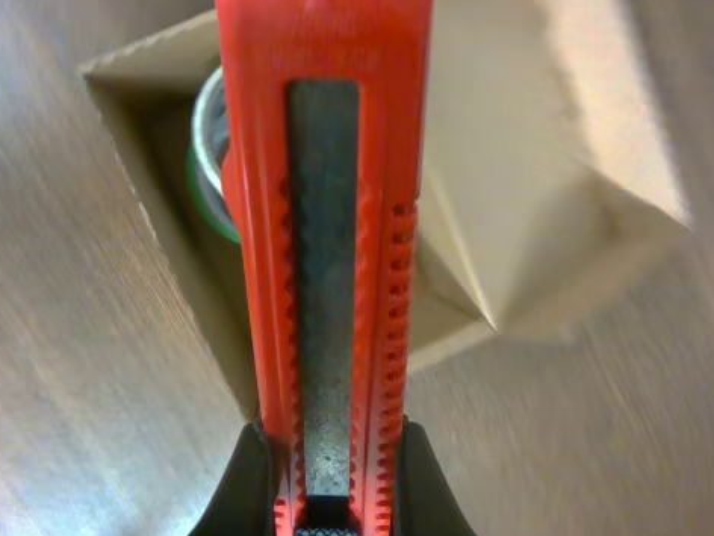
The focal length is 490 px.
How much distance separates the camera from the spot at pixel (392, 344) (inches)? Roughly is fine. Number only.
3
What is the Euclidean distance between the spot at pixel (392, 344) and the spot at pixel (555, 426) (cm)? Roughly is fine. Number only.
35
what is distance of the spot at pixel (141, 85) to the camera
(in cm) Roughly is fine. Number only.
26
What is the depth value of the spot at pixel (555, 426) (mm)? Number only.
373
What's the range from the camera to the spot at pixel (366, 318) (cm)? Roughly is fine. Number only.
7
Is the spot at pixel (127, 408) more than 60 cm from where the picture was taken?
No
